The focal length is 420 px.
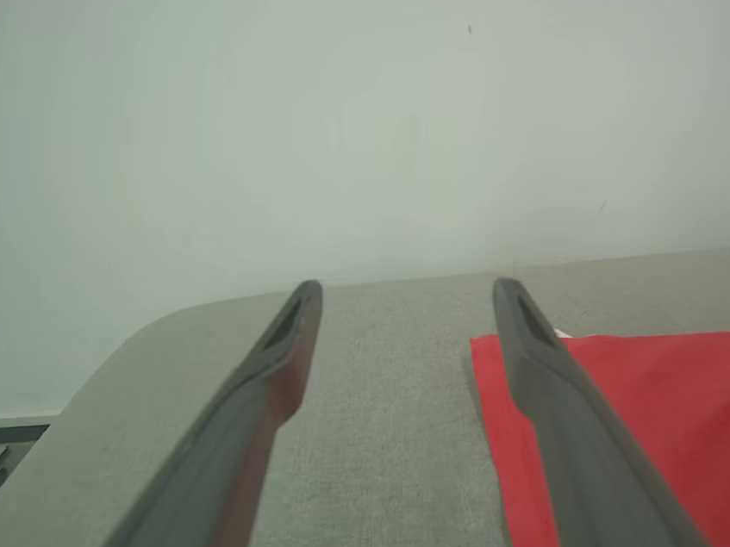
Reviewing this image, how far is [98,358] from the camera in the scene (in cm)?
72.2

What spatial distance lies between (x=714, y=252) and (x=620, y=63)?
26.2 cm

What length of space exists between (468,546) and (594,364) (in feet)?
0.521

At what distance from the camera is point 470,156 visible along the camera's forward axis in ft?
1.826

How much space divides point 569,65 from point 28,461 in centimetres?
67.4

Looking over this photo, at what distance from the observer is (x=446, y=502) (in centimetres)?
22.4

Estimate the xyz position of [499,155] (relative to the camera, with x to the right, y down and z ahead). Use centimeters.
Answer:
(18.2, -16.0, 55.3)

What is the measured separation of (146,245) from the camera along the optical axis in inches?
24.89

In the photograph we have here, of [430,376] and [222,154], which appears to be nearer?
[430,376]

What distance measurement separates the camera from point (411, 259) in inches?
24.56

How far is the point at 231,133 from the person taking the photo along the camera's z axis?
1.839 feet

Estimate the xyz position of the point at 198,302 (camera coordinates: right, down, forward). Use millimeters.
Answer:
(-253, 45, 667)

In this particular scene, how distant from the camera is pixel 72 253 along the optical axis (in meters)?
0.645

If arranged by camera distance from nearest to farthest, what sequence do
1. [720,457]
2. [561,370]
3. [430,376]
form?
[561,370]
[720,457]
[430,376]

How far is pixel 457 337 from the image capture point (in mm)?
347

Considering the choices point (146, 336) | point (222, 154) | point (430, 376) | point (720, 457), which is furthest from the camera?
point (222, 154)

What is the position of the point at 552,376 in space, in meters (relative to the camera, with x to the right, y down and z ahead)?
(0.035, 0.019, 0.074)

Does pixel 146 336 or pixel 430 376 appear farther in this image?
pixel 146 336

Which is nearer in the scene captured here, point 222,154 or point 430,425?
point 430,425

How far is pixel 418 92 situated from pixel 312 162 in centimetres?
16.4

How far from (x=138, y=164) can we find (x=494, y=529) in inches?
23.41

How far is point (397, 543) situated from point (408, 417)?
0.081m

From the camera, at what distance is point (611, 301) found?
36.1cm
